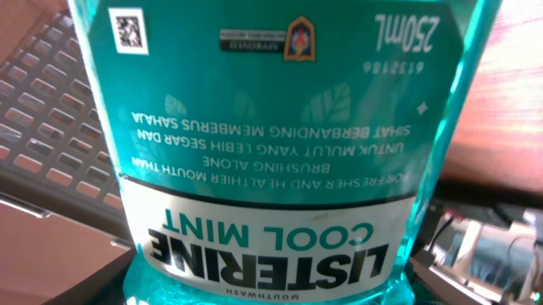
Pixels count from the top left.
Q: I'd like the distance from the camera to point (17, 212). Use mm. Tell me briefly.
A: The depth of point (17, 212) is 655 millimetres.
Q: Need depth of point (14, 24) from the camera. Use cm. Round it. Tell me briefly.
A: Point (14, 24) sits 36 centimetres from the camera.
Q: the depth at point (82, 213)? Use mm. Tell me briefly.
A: From the viewpoint of this photo, point (82, 213) is 349 millimetres away.
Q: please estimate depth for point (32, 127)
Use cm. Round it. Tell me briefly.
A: Point (32, 127) sits 34 centimetres from the camera.
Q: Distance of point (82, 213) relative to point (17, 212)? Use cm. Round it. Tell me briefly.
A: Straight-line distance, point (17, 212) to point (82, 213): 48 centimetres.
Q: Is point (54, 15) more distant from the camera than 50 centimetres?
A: No.
